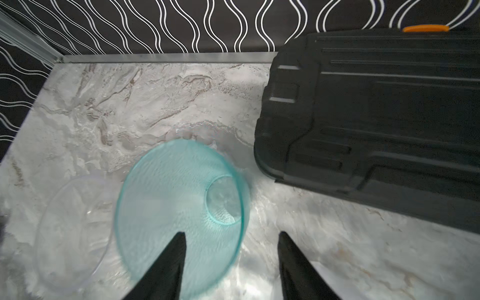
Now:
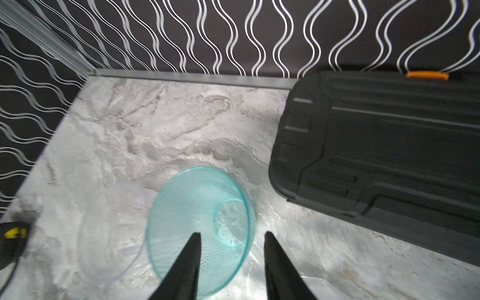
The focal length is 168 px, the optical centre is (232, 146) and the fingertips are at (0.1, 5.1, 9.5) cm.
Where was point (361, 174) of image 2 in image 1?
[356, 144]
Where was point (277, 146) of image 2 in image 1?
[261, 121]
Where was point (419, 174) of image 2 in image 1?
[420, 138]
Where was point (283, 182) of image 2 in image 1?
[269, 161]
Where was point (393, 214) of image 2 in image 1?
[392, 185]
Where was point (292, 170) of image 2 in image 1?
[278, 147]
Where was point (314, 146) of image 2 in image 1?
[302, 117]
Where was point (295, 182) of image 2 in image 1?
[282, 159]
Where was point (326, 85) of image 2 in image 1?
[314, 48]
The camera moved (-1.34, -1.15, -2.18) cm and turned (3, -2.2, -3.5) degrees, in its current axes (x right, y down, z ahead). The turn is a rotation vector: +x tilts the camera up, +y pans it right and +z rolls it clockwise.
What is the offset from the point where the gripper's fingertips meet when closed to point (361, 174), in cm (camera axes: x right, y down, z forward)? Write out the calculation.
Same point in image 1: (356, 144)
Lens distortion: small, but non-square pixels can throw off triangulation
Depth ≈ 14.6 cm
Right of the camera ≈ 11.2 cm
Down from the camera ≈ 2.2 cm
Offset = (right, down, depth) - fingertips = (11.2, 2.2, 14.6) - (0.1, 5.1, 9.5) = (11.1, -2.9, 5.1) cm
Between the fingers? no
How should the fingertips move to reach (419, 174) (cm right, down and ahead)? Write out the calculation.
Same point in image 1: (420, 138)
Lens distortion: small
Corrected for the turn = (420, 138) rotated by (-3, 2.2, 3.5) degrees = (435, 159)
Shift in x = 435 - 419 = 16 px
Pixels from centre = 435 - 232 = 203 px
Depth = (focal length * move right - pixels from centre * move ahead) / shift = (168 * (-1.34) - 203 * (-2.18)) / 16 = (-225.12 - (-442.54)) / 16 = 217.42 / 16 = 13.6 cm
Right of the camera ≈ 15.1 cm
Down from the camera ≈ 2.1 cm
Offset = (right, down, depth) - fingertips = (15.1, 2.1, 13.6) - (0.1, 5.1, 9.5) = (15.0, -3.0, 4.1) cm
Between the fingers? no
